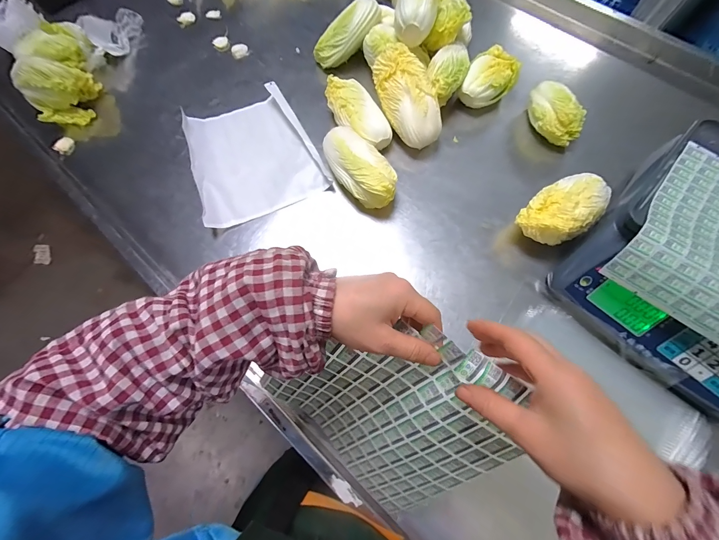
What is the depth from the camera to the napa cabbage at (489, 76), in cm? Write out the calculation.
Edges: (507, 52), (466, 106)
Actual size across the view ≈ 14.4 cm
Size in the image = √((507 − 466)² + (106 − 52)²) = 68 px
Focal length ≈ 300 px
Distance from the camera = focal length × actual size ÷ size in the image = 300 × 14.4 ÷ 68 = 63.5 cm
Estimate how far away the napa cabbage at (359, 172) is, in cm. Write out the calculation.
Edges: (326, 134), (392, 200)
Actual size across the view ≈ 17.6 cm
Size in the image = √((392 − 326)² + (200 − 134)²) = 93 px
Distance from the camera = focal length × actual size ÷ size in the image = 300 × 17.6 ÷ 93 = 56.8 cm
